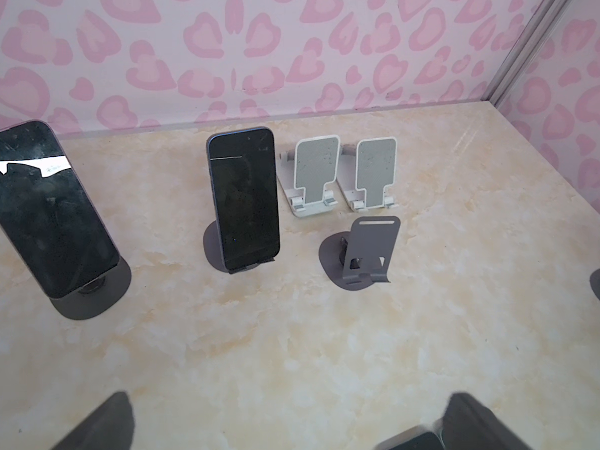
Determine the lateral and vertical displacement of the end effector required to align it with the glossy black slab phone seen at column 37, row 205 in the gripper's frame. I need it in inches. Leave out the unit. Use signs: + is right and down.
(-8.7, 1.5)
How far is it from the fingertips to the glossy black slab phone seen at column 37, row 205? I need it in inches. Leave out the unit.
12.4
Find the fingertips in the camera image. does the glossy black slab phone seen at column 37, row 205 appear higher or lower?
higher
